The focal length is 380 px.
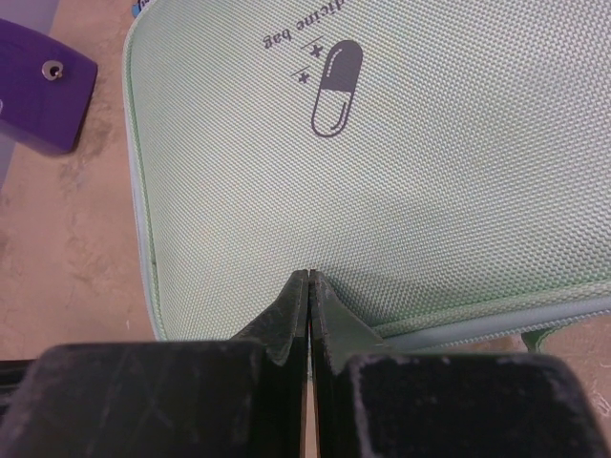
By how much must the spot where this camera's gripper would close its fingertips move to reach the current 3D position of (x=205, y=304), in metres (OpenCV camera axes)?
(-0.047, 0.014, 0.021)

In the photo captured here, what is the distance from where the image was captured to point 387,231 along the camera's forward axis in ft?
0.438

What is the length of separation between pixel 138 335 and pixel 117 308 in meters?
0.036

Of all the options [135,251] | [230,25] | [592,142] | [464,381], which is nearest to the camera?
[464,381]

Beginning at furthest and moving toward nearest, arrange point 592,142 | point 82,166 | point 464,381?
point 82,166
point 592,142
point 464,381

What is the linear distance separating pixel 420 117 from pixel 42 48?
0.396m

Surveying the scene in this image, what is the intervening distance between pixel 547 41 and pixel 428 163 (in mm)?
50

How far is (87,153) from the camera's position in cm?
38.5

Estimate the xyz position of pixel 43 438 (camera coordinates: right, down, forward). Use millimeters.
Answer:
(-21, 16, 29)

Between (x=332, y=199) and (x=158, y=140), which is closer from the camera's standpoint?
(x=332, y=199)

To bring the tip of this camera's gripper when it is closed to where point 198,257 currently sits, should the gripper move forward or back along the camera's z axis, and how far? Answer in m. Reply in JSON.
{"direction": "forward", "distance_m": 0.025}

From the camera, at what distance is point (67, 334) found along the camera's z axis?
0.355m

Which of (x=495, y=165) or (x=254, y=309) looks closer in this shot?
(x=495, y=165)

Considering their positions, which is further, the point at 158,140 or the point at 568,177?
the point at 158,140

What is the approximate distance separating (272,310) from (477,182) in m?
0.077

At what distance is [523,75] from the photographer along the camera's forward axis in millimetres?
116

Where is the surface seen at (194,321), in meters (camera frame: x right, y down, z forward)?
(-0.055, 0.040, 0.172)

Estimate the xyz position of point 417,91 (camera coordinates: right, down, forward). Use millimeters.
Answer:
(37, -51, 132)

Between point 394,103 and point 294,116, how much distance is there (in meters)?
0.043

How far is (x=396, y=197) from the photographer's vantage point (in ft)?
0.436

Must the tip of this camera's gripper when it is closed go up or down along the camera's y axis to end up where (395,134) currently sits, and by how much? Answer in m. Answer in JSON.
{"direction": "up", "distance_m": 0.054}

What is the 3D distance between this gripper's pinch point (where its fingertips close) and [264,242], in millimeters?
25

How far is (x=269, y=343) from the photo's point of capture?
78 millimetres

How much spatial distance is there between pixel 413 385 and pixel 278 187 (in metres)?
0.132

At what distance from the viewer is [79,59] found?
381 millimetres

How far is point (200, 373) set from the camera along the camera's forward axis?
0.032 m

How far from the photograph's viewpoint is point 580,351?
17.9cm
